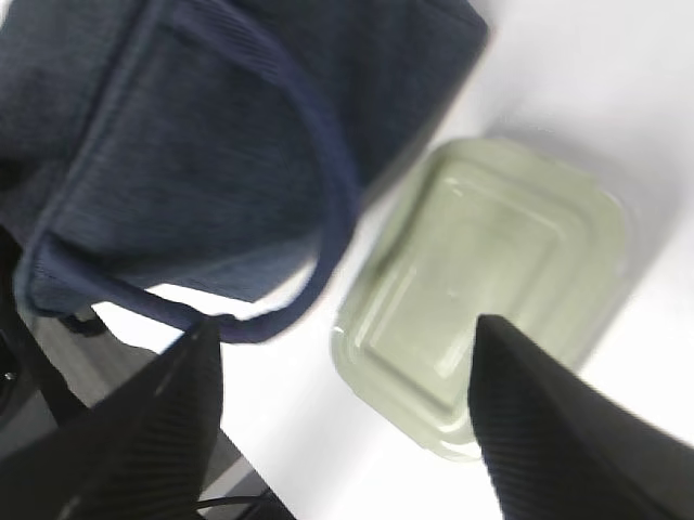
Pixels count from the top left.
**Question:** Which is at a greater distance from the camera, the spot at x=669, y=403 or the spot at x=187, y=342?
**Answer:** spot at x=669, y=403

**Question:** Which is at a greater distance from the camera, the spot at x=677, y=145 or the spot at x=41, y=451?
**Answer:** spot at x=677, y=145

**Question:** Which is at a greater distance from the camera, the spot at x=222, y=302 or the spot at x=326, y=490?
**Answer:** spot at x=222, y=302

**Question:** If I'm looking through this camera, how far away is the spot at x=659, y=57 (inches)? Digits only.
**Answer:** 10.1

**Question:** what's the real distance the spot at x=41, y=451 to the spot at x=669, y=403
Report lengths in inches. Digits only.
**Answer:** 10.3

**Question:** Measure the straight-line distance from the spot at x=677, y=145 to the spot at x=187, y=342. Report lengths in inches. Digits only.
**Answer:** 9.6

